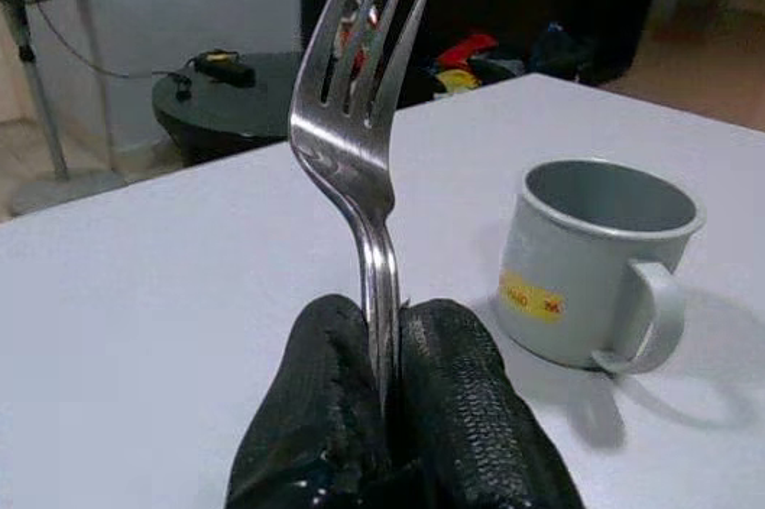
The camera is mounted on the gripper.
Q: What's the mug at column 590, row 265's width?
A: approximately 8.2 cm
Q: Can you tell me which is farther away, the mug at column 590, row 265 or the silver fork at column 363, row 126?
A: the mug
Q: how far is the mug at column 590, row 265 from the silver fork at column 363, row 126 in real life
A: approximately 18.1 cm
